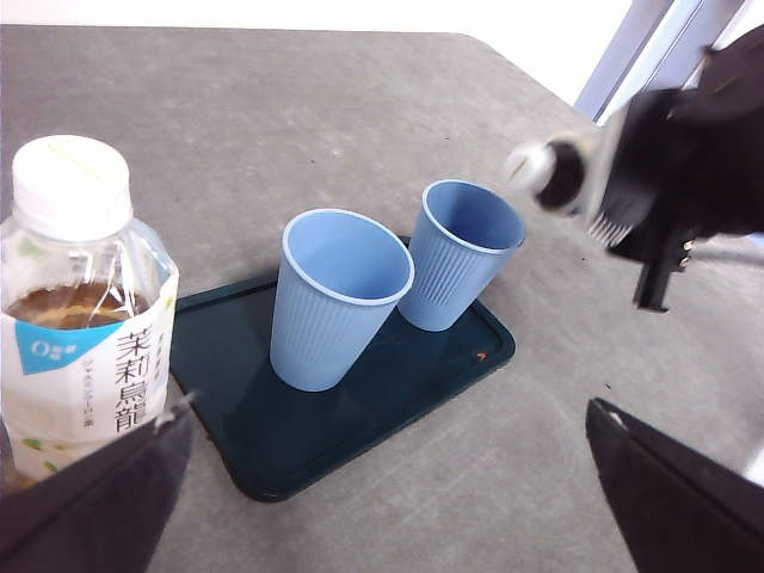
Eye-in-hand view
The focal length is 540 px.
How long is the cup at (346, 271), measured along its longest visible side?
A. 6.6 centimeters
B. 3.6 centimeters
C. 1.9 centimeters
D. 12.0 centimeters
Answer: D.
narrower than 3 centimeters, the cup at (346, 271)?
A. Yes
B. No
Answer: B.
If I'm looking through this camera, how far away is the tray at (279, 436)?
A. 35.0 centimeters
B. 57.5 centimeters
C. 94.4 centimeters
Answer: A.
